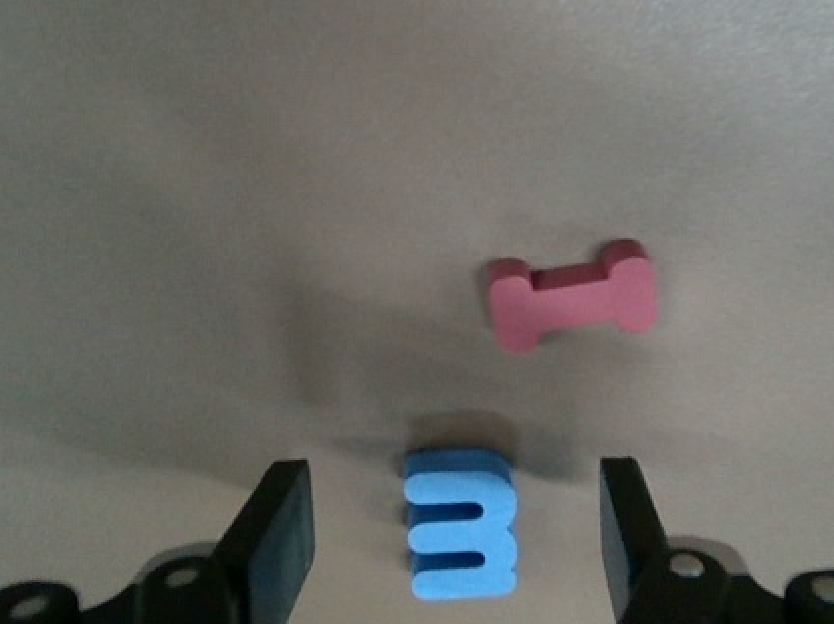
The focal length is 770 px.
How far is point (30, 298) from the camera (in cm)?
14.9
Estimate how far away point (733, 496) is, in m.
0.174
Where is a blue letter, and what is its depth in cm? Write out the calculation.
Pixel: (462, 521)
Endpoints: (409, 526), (516, 520)
Size in pixels = √((516 - 409)² + (526 - 520)²) = 107 px
True size ≈ 2.3 cm
Distance = focal length × true size / size in pixels = 770 × 2.3 / 107 = 16.6 cm
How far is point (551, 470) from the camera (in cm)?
16.9
